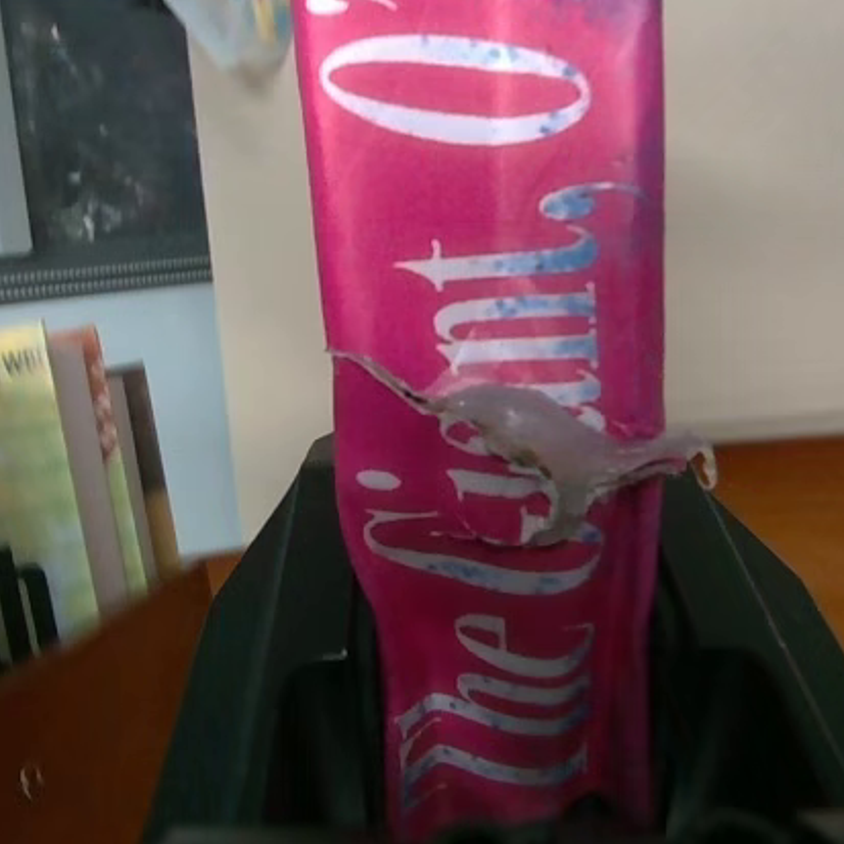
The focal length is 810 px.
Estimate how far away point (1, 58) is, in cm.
66.0
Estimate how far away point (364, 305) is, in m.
0.060
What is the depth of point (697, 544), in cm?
6.8
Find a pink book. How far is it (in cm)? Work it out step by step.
Location: (479, 56)
Opposite edges: (337, 366), (660, 364)
Span in the image = sqrt((660 - 337)^2 + (366 - 364)^2) = 323 px
True span ≈ 2.4 cm
Depth = focal length * true span / span in the image = 810 * 2.4 / 323 = 6.0 cm
